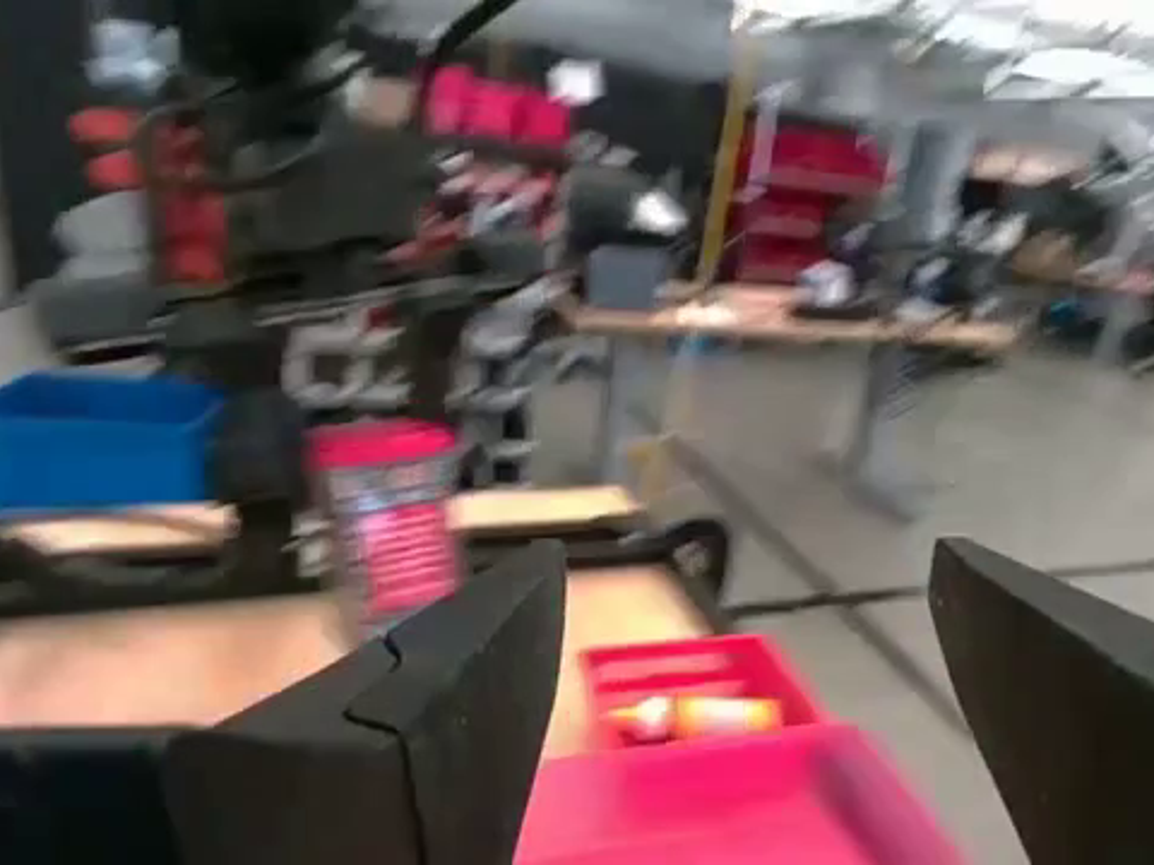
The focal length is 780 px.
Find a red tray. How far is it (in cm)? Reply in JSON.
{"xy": [732, 664], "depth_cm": 59.8}
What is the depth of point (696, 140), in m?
4.452
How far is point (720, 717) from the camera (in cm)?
54.3
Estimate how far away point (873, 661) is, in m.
2.106
